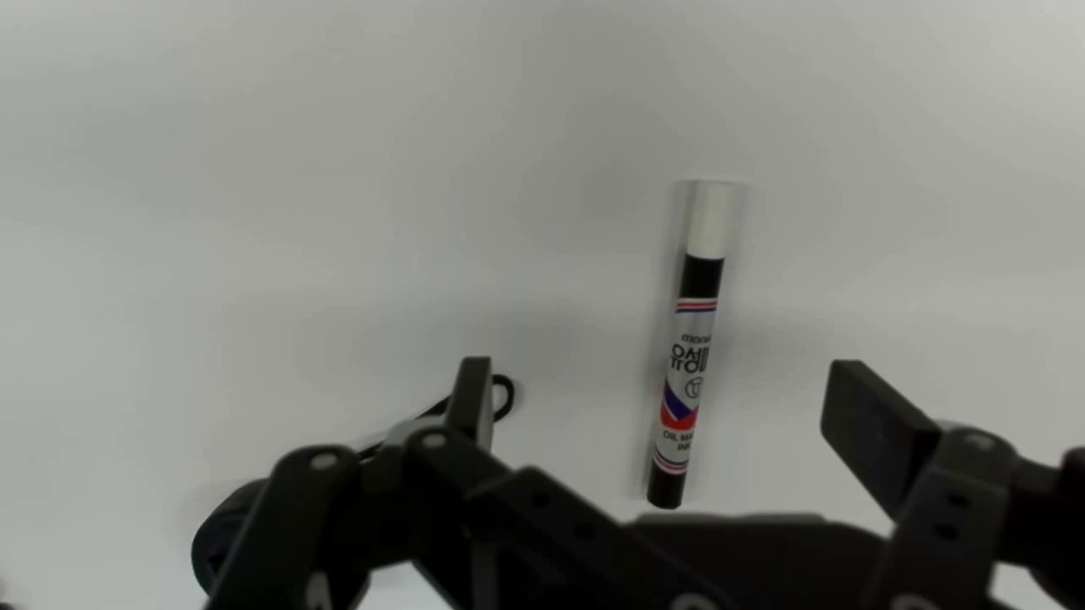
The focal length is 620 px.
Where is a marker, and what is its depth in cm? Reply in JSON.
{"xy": [714, 206], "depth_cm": 23.5}
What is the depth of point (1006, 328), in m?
0.26
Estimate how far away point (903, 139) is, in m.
0.24
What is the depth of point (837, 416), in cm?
15.3
